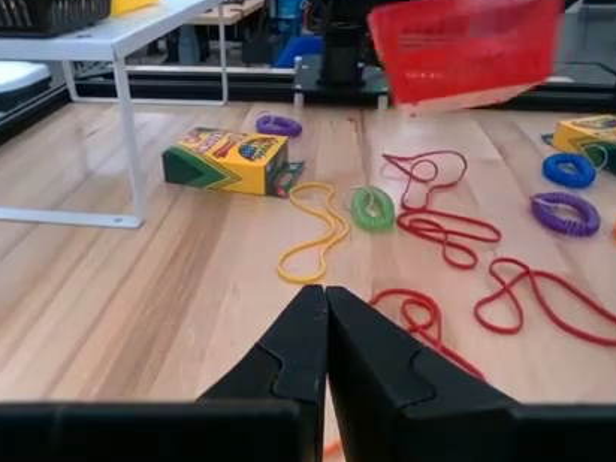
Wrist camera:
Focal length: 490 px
Q: Does the gap between the lens and the surface at (245, 148) exceed 31 in?
A: Nope.
Q: Along the viewing direction, how far away is the surface at (425, 432)? (Unit: inches)
A: About 2 in.
Q: Which one's further back, the surface at (498, 214) or the surface at (100, 265)?
A: The surface at (498, 214).
Q: Now determine: the surface at (48, 184) or the surface at (531, 41), which is farther from the camera?
A: The surface at (48, 184).
Q: What's the range from the camera to the surface at (121, 180)? (Unit: inches)
A: About 17 in.
Q: In the actual world, the surface at (498, 214) is how far from the surface at (48, 184)? (Unit: inches)
A: About 15 in.
